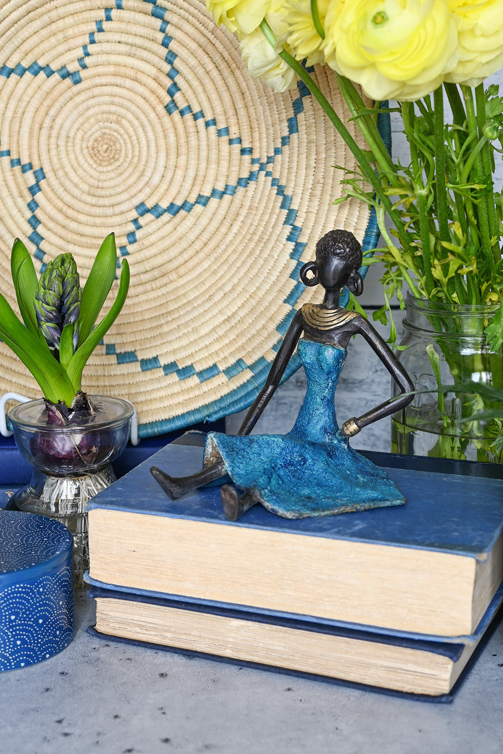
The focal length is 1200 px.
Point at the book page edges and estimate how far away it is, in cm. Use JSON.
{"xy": [285, 571], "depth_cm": 61.8}
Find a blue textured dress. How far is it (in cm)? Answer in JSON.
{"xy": [306, 453], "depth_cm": 66.7}
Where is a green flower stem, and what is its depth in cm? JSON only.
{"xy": [334, 121], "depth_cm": 71.5}
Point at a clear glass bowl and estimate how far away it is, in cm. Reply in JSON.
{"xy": [69, 464], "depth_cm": 72.7}
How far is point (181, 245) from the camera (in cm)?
82.9
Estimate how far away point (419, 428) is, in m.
0.757
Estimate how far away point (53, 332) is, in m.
0.727
